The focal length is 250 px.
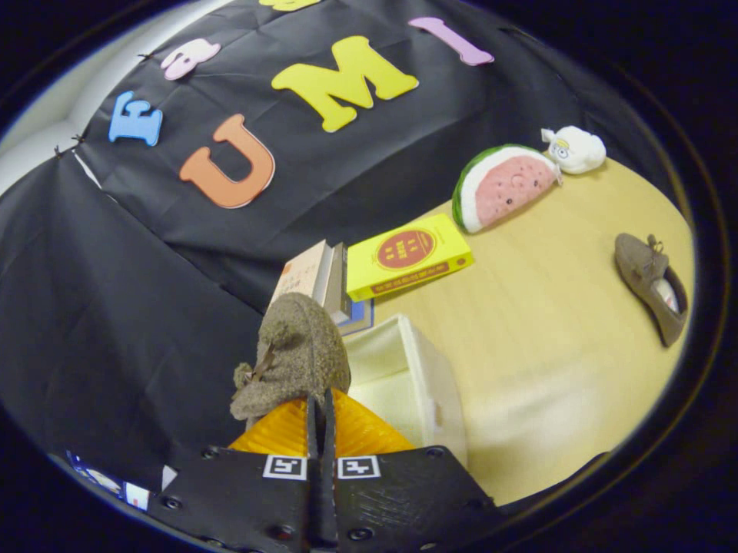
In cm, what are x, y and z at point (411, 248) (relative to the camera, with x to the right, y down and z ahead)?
(9.6, -7.1, 54.7)

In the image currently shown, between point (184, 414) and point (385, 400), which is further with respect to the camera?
point (184, 414)

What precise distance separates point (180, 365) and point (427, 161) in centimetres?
115.9

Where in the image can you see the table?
[546, 346]

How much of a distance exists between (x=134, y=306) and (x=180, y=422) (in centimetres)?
52.6

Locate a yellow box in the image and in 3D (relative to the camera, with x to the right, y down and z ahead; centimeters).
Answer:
[408, 257], at (8.6, -4.6, 52.7)

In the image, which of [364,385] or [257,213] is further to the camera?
[257,213]

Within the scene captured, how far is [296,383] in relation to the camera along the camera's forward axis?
128 mm

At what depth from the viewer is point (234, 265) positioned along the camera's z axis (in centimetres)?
87.7

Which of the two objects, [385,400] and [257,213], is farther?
[257,213]

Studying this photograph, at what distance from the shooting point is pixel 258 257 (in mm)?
858

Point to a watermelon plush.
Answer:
(502,186)

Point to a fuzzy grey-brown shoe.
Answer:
[293, 357]

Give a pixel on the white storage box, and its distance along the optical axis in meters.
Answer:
(423, 376), 0.205 meters

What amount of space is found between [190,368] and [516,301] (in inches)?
39.46

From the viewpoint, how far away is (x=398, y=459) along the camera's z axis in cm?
6.3

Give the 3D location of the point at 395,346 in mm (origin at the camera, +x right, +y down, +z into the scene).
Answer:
(36, 100, 302)

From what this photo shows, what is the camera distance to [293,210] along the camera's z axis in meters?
0.761

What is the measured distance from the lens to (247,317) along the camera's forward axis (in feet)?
3.087

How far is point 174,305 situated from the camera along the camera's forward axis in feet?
2.277

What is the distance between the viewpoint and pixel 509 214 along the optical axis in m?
0.524

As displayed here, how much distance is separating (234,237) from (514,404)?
37.50 inches

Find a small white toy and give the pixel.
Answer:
(573, 149)
